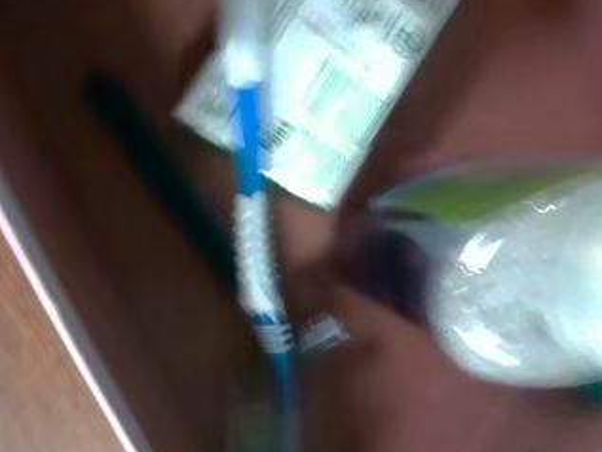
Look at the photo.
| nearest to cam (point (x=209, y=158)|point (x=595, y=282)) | point (x=595, y=282) |
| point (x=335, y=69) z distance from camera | 20cm |
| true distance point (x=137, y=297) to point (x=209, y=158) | 5cm |
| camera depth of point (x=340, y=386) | 23cm |
